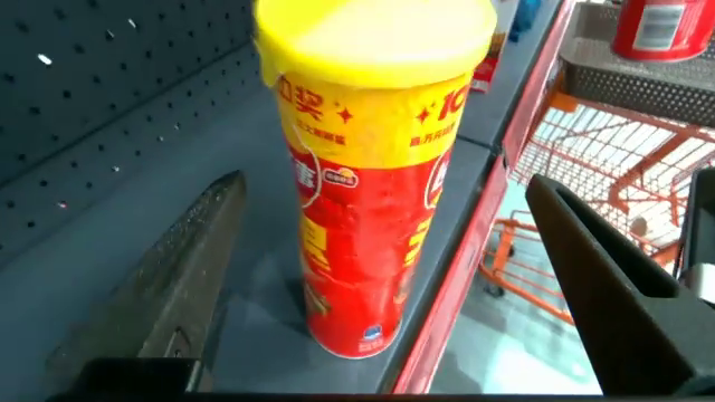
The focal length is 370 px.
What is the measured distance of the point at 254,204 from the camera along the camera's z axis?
32.2 centimetres

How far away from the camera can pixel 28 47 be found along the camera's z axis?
239mm

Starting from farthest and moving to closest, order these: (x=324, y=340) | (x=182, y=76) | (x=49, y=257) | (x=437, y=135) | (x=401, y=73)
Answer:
(x=182, y=76), (x=49, y=257), (x=324, y=340), (x=437, y=135), (x=401, y=73)

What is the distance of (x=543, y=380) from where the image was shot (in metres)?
1.122

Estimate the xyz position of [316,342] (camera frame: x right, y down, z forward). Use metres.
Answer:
(-0.027, 0.090, 0.239)

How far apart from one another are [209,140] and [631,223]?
0.968 meters

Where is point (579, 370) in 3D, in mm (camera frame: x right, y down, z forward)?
(704, 530, 1157)

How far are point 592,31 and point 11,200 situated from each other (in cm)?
90.0

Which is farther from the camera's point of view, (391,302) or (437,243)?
(437,243)

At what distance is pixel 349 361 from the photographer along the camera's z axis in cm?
23.2

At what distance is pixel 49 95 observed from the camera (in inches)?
10.18

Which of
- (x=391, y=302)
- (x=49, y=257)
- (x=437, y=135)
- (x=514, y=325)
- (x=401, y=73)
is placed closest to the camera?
(x=401, y=73)

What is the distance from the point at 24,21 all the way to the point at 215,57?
6.40 inches

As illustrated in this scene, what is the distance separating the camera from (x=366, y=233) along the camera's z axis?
5.26 inches

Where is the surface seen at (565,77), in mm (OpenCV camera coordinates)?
(401, -246, 704)

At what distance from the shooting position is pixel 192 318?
86mm

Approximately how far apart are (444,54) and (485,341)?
48.96 inches

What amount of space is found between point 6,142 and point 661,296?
35.5cm

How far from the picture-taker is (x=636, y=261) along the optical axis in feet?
0.283

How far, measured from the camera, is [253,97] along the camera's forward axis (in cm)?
43.5

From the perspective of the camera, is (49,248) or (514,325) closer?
(49,248)

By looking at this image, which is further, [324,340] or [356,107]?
[324,340]

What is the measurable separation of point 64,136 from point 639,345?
35.8cm
